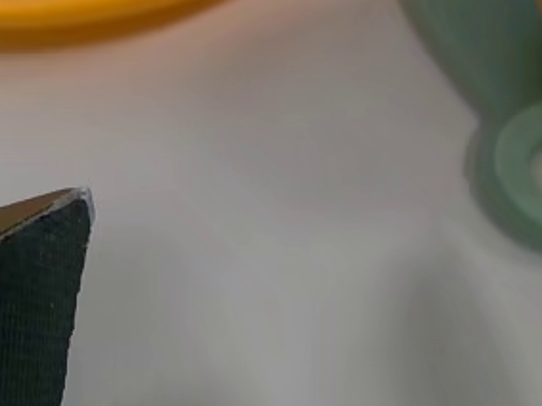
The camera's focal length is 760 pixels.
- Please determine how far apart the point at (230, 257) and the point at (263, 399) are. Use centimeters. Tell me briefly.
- Roughly 3.1 centimetres in a straight line.
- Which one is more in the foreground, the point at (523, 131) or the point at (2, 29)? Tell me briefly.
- Closer: the point at (523, 131)
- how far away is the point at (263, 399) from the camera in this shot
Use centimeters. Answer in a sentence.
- The camera is 14.1 centimetres from the point at (263, 399).
